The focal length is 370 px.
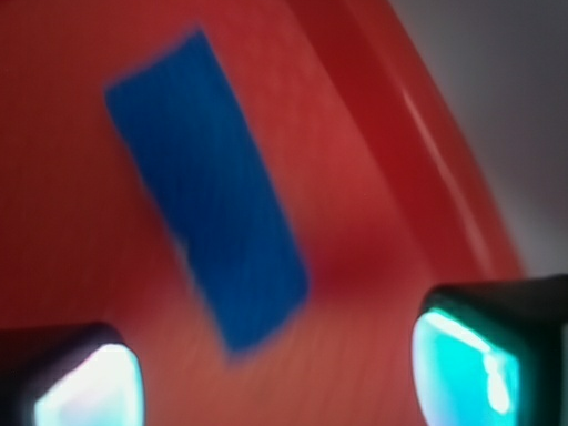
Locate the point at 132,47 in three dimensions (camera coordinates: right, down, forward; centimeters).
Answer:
(-4.2, -4.6, 9.9)

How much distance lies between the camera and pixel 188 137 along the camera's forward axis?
100 mm

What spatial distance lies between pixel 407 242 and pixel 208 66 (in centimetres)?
7.6

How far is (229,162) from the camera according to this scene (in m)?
0.101

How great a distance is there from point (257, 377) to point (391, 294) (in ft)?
0.147

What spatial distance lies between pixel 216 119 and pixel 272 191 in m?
0.025

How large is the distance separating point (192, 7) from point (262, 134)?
0.135ft

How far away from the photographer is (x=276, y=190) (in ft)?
0.337

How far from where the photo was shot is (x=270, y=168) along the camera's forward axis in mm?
103

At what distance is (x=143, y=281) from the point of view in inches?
3.86

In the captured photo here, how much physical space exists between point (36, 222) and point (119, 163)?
0.091 ft

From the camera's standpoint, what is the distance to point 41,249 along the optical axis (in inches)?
3.75

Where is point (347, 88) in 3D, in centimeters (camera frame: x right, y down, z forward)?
(1.8, -3.6, 10.6)

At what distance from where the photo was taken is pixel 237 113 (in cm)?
10.2

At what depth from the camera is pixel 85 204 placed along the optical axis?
9.7 cm

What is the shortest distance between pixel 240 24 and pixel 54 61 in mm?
53

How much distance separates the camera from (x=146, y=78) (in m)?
0.099

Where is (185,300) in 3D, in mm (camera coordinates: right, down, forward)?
(-27, 24, 99)
